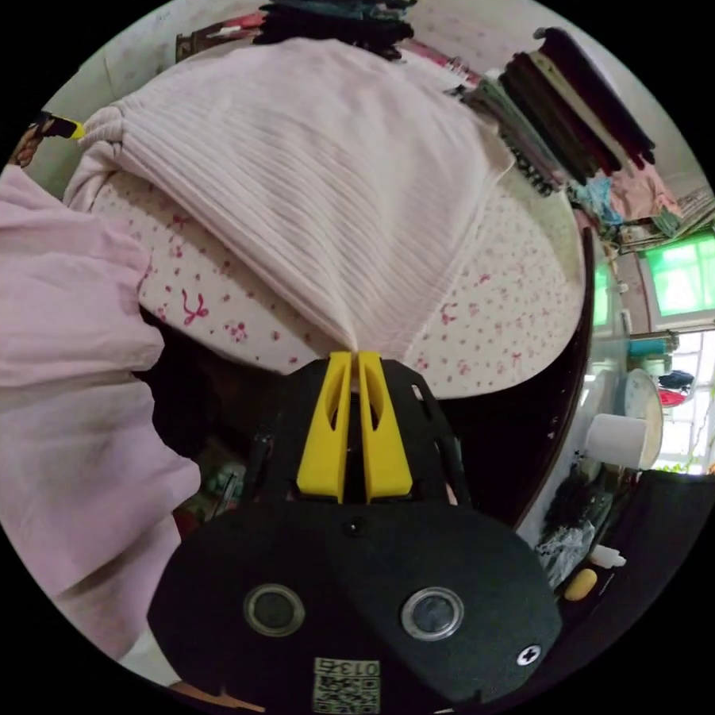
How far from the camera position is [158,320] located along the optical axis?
0.152 m

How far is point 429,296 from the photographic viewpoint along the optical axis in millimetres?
216

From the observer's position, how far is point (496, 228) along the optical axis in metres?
0.273

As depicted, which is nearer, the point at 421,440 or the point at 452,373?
the point at 421,440

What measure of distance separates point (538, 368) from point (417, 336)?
0.242 m

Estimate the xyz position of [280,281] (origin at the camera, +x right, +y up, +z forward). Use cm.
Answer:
(-5.9, 5.9, 15.9)

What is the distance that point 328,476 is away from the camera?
0.202 ft

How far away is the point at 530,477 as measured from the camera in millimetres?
283

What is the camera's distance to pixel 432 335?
0.224 metres

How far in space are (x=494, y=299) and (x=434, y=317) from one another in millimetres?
111

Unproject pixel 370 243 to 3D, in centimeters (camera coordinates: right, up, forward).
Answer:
(1.2, 10.6, 19.1)

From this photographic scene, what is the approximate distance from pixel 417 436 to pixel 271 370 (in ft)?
0.464

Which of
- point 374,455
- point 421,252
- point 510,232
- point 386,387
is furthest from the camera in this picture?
point 510,232

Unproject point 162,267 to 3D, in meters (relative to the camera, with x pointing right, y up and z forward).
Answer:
(-0.181, 0.084, 0.148)

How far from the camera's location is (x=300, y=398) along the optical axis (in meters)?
0.086

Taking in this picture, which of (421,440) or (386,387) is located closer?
(421,440)

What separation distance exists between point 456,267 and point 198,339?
0.883 feet

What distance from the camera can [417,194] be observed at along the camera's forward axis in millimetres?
213

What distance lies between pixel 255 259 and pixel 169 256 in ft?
0.325

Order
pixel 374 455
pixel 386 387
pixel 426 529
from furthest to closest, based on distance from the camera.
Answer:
pixel 386 387, pixel 374 455, pixel 426 529

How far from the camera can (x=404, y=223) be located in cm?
20.8

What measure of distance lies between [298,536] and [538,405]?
1.458 ft

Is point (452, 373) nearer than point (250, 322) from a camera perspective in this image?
No
